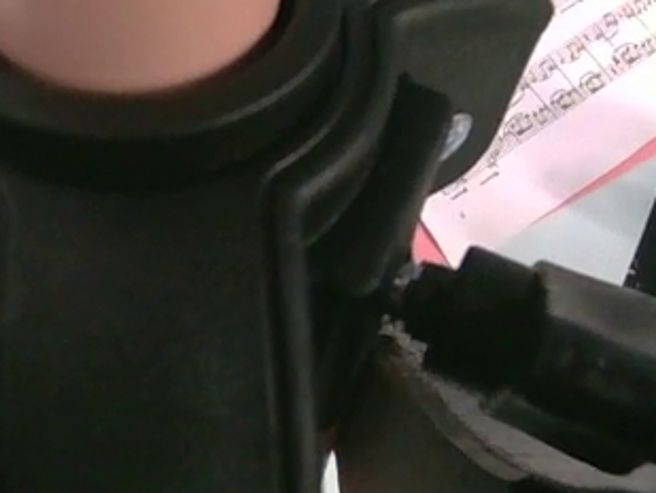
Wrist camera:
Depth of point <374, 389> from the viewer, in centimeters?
11.8
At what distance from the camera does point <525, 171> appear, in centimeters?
45.7
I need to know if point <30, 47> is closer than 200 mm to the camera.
Yes
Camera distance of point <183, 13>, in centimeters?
9.0
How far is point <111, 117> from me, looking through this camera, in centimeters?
9.2
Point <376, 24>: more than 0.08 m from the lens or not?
Yes
